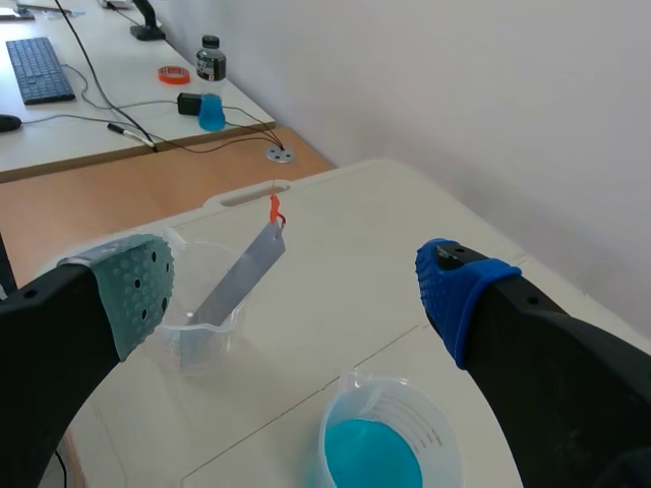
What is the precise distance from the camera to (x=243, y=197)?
53.8cm

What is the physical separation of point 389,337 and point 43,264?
58.7 centimetres

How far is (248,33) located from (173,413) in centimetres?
107.5

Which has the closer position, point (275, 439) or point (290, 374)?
point (275, 439)

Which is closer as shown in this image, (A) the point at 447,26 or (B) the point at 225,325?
(B) the point at 225,325

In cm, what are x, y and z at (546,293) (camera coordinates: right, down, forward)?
(26.2, 6.3, 48.2)

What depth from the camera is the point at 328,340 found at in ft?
1.265

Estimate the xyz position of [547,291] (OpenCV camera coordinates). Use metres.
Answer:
(0.265, 0.061, 0.486)

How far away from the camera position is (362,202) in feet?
1.823

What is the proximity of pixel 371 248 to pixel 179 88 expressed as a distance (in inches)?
36.86

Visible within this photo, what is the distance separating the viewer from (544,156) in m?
0.620

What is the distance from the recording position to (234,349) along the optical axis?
362mm

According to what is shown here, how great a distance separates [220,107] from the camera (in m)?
1.001

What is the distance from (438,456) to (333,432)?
7.6 centimetres

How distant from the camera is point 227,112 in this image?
3.588 feet

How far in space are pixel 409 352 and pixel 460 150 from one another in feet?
1.535

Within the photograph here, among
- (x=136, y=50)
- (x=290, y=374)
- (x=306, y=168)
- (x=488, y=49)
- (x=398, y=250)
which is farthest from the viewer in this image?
(x=136, y=50)

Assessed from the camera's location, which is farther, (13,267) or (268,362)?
(13,267)

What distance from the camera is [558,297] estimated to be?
481mm

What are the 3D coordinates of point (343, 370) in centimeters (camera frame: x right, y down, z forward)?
(1.0, 11.8, 36.3)

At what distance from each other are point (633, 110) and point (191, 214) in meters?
0.581

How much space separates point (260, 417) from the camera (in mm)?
319

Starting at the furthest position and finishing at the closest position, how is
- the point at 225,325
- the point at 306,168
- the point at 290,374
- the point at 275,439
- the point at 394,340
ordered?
the point at 306,168
the point at 394,340
the point at 290,374
the point at 275,439
the point at 225,325
